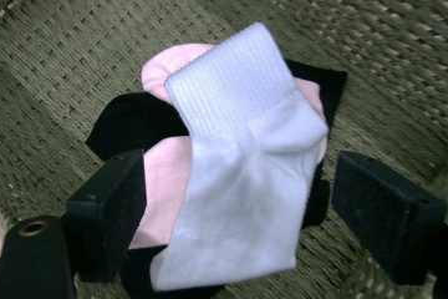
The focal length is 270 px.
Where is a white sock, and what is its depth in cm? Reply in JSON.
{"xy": [258, 128], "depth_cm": 16.9}
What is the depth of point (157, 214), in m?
0.194
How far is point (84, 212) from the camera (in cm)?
6.5
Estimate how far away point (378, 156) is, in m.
0.216
